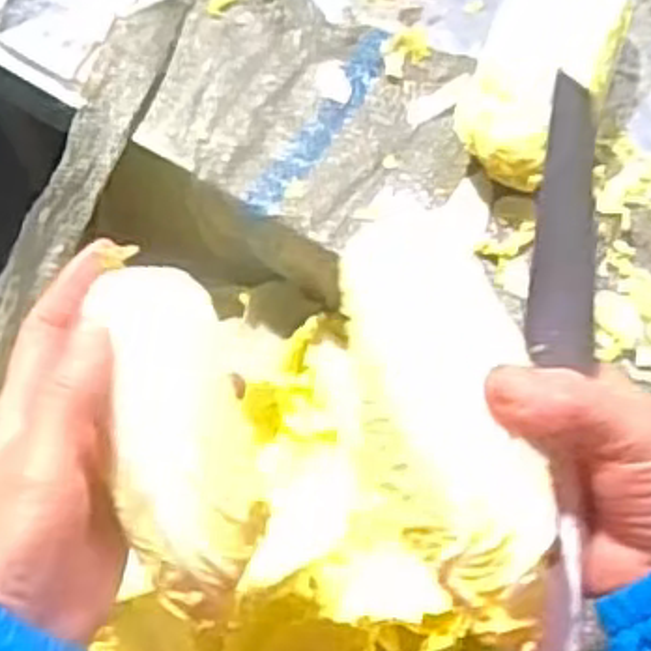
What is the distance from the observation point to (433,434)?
13.90 inches

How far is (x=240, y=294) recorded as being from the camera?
67.4cm

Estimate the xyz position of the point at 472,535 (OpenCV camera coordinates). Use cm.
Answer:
(4.6, 6.6, 34.3)

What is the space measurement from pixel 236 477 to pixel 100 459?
50 millimetres

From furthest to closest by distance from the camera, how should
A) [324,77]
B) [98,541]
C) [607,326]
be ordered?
[324,77] → [607,326] → [98,541]

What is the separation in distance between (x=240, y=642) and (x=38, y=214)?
0.828 ft

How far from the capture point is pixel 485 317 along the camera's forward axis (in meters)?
0.382

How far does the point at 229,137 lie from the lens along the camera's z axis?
0.618 m

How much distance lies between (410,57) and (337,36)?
1.80 inches

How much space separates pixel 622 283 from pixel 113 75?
310mm

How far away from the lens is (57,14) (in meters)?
0.654

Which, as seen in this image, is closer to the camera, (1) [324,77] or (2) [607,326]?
(2) [607,326]

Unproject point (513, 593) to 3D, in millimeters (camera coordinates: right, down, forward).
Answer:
(59, 84, 345)

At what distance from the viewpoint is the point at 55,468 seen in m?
0.374

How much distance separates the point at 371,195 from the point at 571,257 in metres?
0.249

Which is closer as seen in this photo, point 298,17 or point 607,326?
point 607,326

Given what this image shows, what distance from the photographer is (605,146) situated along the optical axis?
612 mm

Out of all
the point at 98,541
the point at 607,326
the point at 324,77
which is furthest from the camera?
the point at 324,77

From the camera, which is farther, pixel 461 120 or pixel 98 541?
pixel 461 120

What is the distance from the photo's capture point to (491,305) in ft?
1.265

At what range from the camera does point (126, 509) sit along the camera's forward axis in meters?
0.398

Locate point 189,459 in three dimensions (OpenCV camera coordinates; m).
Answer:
(-0.049, 0.048, 0.396)

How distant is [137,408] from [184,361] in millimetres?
24
